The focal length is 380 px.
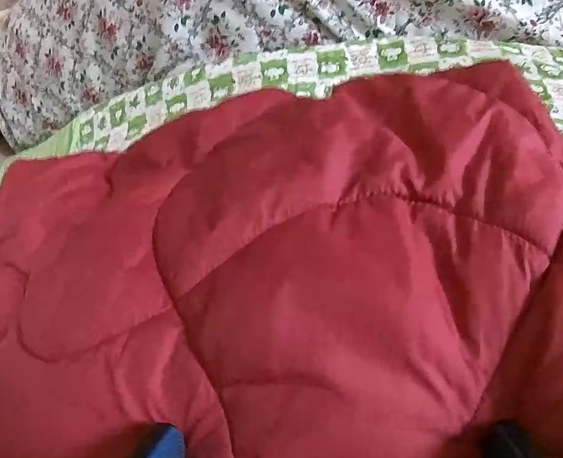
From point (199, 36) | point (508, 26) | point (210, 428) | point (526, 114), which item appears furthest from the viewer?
point (199, 36)

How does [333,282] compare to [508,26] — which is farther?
[508,26]

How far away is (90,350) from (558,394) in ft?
0.49

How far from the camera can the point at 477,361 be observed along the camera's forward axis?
0.09m

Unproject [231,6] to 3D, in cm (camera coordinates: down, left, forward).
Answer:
(-32.6, 8.1, 48.3)

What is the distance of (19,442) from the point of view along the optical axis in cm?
10.4

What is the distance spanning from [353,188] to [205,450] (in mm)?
103

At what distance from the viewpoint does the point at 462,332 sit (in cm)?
9.3

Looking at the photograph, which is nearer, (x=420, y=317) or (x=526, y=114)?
(x=420, y=317)

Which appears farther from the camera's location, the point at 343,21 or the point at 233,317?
the point at 343,21

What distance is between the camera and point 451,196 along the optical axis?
129 mm

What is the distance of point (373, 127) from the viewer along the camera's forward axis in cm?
16.2

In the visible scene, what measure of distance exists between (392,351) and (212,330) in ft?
0.18

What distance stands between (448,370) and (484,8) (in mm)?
512

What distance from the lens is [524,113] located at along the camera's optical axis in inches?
6.38

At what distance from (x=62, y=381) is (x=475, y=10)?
56.5cm

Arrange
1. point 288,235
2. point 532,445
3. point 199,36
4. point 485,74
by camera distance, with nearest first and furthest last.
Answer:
point 532,445 → point 288,235 → point 485,74 → point 199,36

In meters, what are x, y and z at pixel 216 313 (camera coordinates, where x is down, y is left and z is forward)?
(0.026, 0.021, 0.116)

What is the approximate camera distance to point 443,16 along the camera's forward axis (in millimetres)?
439

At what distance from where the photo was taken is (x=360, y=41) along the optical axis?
479mm

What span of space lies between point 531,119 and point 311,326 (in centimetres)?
15.6

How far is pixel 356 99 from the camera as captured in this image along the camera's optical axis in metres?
0.18

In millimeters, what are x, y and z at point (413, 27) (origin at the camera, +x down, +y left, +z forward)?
(-293, -168, 461)
